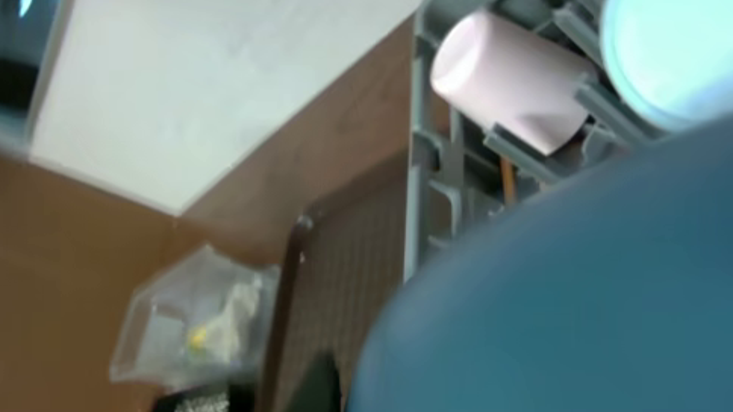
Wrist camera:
- Check which of the surface at (74, 380) and the surface at (243, 371) is farther from the camera.
- the surface at (74, 380)
- Check which of the surface at (182, 399) and the surface at (397, 6) is farther from the camera.
- the surface at (182, 399)
- Check which of the surface at (140, 62) and the surface at (188, 126) is farther from the camera.
- the surface at (188, 126)
- need distance the surface at (74, 380) to the surface at (397, 6)
- approx. 0.964 meters
- What is the depth value of the surface at (111, 217)?
- approx. 1.133 meters
- What's the spatial distance between the surface at (243, 371) and the surface at (188, 126)?
- approx. 0.498 meters
